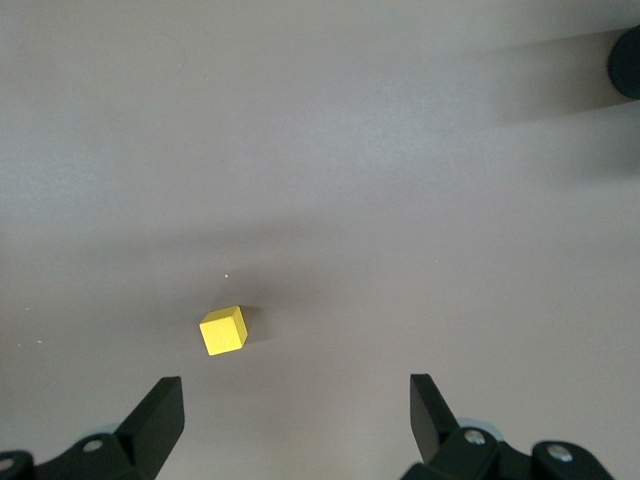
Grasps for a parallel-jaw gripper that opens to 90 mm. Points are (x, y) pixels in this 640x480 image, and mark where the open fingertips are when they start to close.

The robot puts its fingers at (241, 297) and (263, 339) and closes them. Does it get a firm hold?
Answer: No

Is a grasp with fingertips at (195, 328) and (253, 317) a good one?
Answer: Yes

